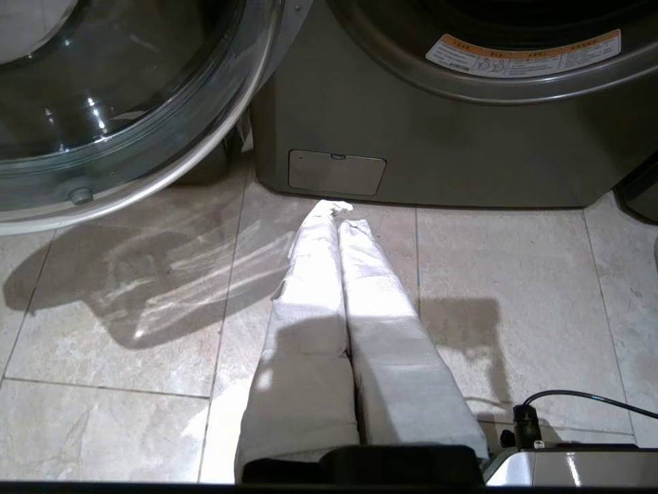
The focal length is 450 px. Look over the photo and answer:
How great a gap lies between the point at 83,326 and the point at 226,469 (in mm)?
325

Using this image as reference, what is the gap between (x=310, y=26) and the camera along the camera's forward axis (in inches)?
20.53

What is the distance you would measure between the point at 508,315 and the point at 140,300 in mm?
631

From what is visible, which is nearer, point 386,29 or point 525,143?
point 386,29

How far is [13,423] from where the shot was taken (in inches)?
24.69

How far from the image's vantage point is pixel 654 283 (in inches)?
33.54

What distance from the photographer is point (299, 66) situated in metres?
0.573

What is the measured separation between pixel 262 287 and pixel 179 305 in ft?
0.469

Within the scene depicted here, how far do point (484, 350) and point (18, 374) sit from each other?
0.752 m

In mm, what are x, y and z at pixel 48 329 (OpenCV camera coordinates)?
(-460, 135, 692)

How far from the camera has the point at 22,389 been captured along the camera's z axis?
2.130 feet

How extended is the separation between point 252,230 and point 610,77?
576 mm

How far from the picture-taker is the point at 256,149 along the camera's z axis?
29.82 inches

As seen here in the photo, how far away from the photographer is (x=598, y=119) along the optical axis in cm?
66.2

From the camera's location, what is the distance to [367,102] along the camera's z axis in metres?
0.623

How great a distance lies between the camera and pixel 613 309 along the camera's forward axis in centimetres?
81.9

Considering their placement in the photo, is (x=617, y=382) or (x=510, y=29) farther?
(x=617, y=382)

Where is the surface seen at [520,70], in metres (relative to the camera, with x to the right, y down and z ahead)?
(0.250, -0.232, 0.607)

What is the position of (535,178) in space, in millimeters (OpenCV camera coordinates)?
(349, -117, 789)

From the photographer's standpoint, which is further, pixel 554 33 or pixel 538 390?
pixel 538 390

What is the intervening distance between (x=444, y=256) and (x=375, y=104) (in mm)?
331
